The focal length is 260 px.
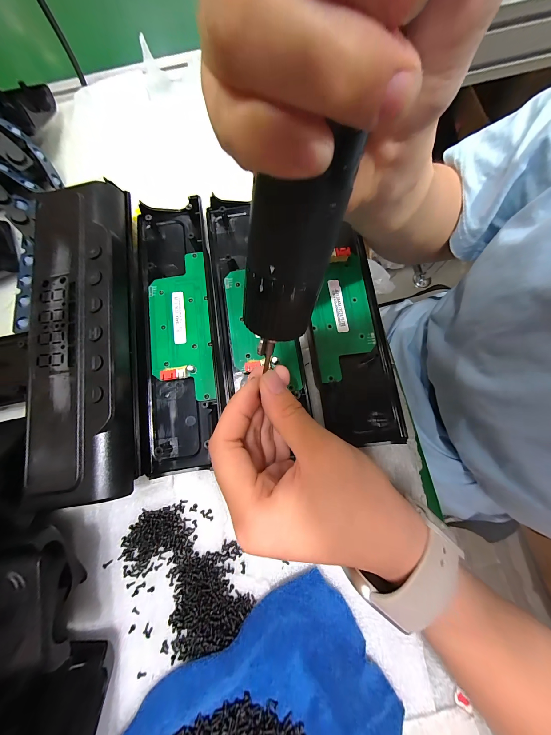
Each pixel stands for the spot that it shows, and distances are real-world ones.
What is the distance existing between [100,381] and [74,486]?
0.221 feet

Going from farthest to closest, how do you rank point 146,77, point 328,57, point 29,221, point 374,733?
1. point 146,77
2. point 29,221
3. point 374,733
4. point 328,57

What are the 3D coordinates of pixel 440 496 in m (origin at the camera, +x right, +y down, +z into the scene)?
(0.211, 0.164, 0.333)

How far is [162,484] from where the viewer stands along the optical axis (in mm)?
214

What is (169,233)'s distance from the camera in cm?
26.0

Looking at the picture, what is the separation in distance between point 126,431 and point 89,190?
7.69 inches

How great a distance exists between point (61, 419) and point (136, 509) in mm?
92

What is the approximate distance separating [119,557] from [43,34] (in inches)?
51.68

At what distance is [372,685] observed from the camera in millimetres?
179

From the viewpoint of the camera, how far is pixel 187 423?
22.0cm

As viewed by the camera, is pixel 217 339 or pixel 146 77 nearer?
pixel 217 339

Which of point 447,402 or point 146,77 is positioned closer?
point 447,402

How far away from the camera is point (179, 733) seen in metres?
0.175

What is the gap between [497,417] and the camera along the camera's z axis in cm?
19.6

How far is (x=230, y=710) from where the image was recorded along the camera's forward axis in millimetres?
177

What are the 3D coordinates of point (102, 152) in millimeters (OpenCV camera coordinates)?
(-198, -247, 300)

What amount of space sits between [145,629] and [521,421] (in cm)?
30.7

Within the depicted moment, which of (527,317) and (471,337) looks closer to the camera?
(527,317)

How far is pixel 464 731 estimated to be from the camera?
0.175m

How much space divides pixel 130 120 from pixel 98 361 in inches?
12.35

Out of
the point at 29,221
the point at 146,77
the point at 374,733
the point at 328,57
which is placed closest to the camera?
the point at 328,57

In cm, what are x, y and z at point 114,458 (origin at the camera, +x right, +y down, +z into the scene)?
(-10.6, 6.0, 17.2)

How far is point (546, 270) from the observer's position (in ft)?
0.526
